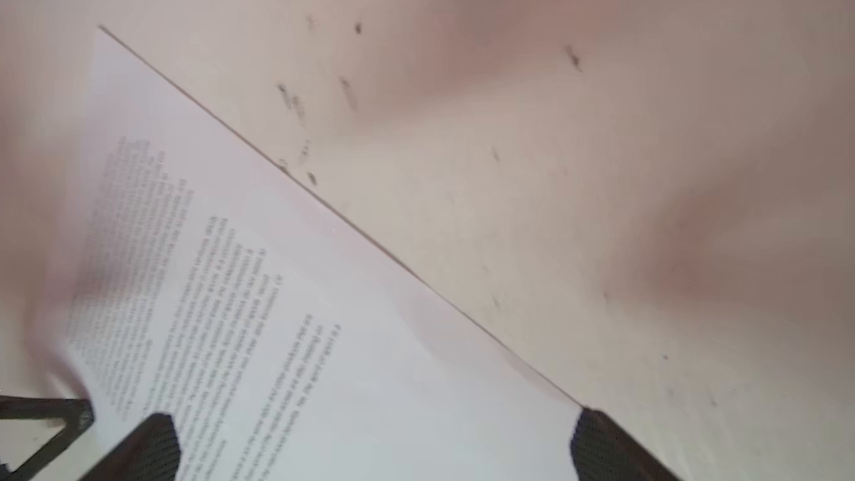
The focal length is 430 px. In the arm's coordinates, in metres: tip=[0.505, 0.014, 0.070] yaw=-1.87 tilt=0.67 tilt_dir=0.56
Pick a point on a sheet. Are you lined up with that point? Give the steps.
Sheet: pixel (374, 438)
Where the gripper would land if lowered vertically: (456, 343)
Offset right in the image ≈ -0.033 m
Offset up in the image ≈ -0.040 m
Image right, in the arm's axes = (cos(yaw), sin(yaw)) = (cos(-1.87), sin(-1.87)) = (-0.295, -0.956)
Image up, in the arm's axes = (-sin(yaw), cos(yaw)) = (0.956, -0.295)
Move = offset right · image right + offset up · image up = -0.033 · (-0.295, -0.956) + (-0.040) · (0.956, -0.295) = (-0.029, 0.043) m
Goal = tip + move = (0.505, 0.014) + (-0.029, 0.043) = (0.476, 0.057) m
Distance to move = √((-0.029)² + 0.043²) = 0.052 m
Lined up (within 0.02 m)? 0.052 ≥ 0.02, so no
